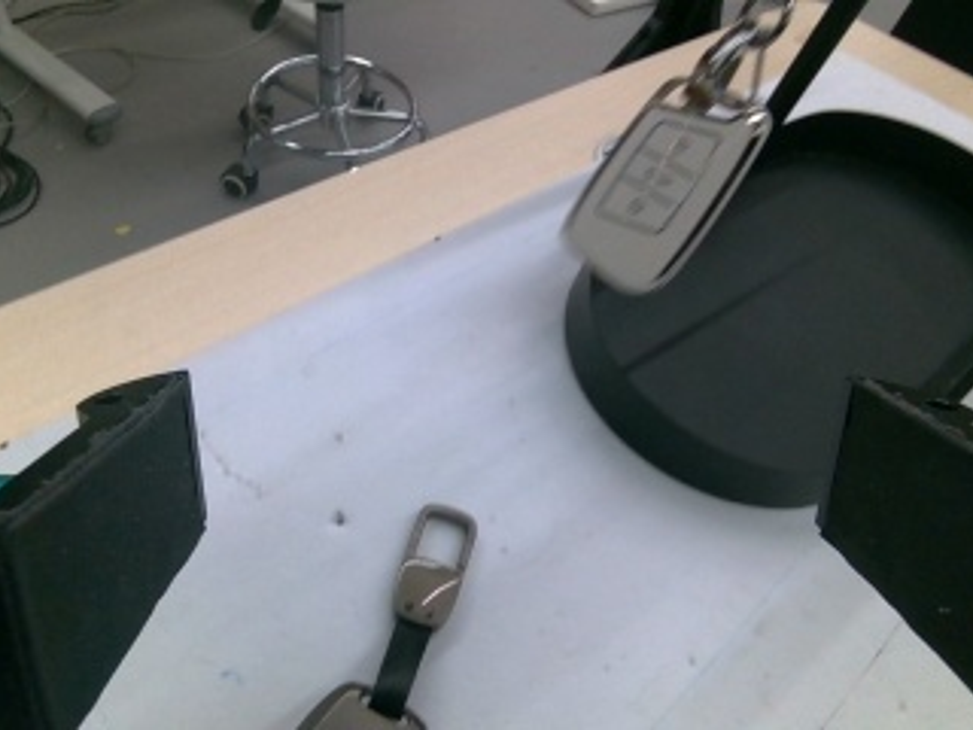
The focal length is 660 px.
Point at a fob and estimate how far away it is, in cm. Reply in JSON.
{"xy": [664, 180], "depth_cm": 24.9}
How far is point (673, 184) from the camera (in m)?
0.247
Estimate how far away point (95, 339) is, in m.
0.287
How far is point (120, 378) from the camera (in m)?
0.277
